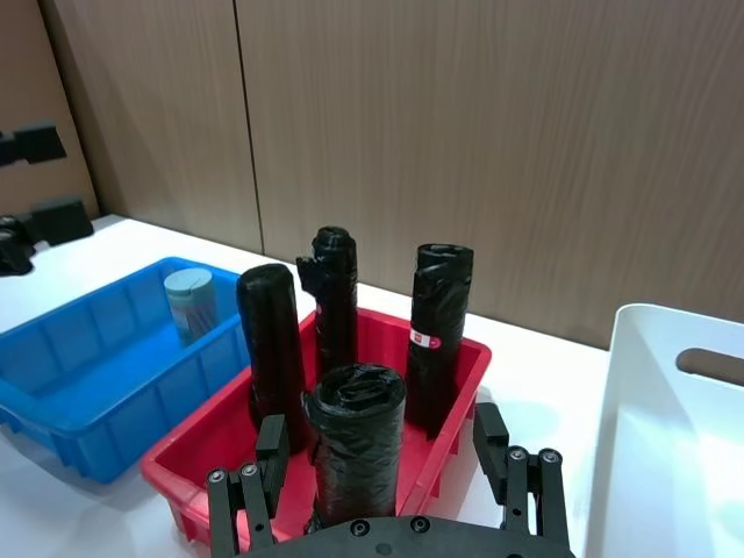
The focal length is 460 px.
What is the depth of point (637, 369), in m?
0.408
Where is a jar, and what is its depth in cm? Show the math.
Pixel: (192, 300)
Edge pixels: (171, 311), (215, 300)
Size in pixels = √((215 − 171)² + (311 − 300)²) = 45 px
Real size ≈ 4.6 cm
Distance = focal length × real size ÷ size in pixels = 460 × 4.6 ÷ 45 = 47.0 cm
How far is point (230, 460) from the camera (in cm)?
36.8
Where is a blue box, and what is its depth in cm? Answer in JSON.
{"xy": [73, 362], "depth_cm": 47.0}
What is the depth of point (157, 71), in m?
0.671
